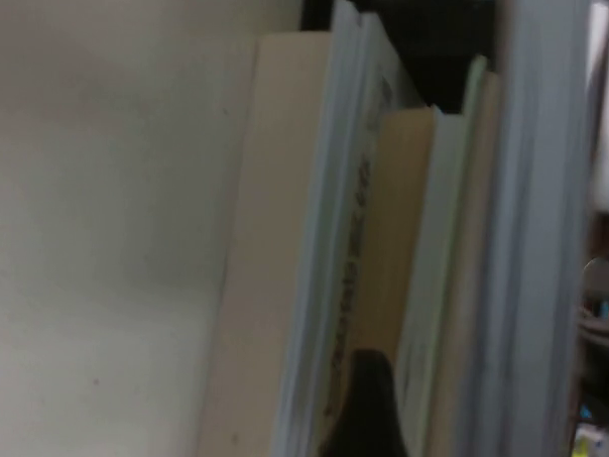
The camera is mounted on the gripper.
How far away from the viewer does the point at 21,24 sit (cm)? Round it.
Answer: Around 16 cm
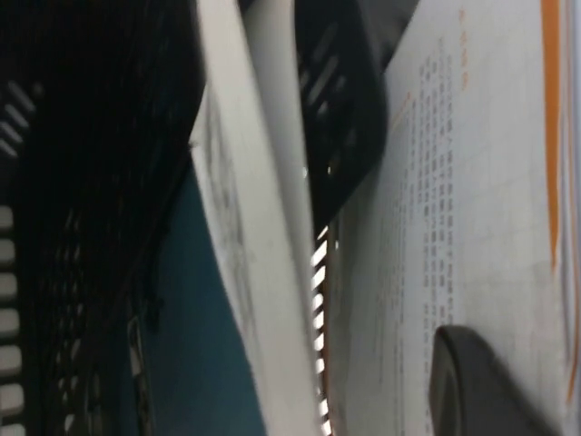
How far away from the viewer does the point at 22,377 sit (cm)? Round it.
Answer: Around 33 cm
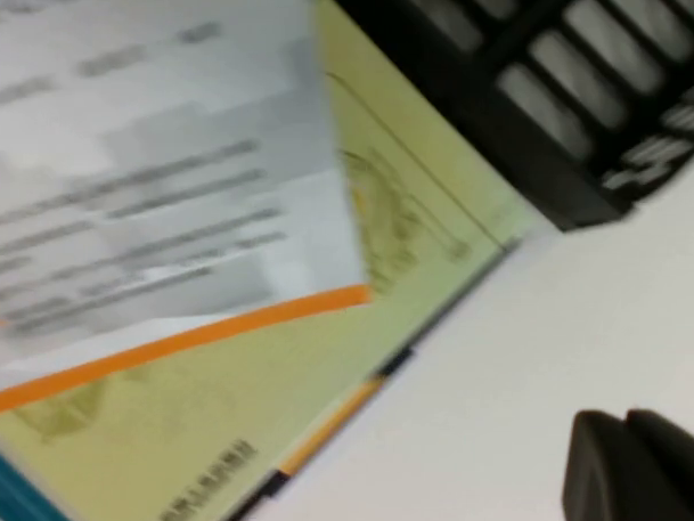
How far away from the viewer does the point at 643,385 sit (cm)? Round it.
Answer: Around 36 cm
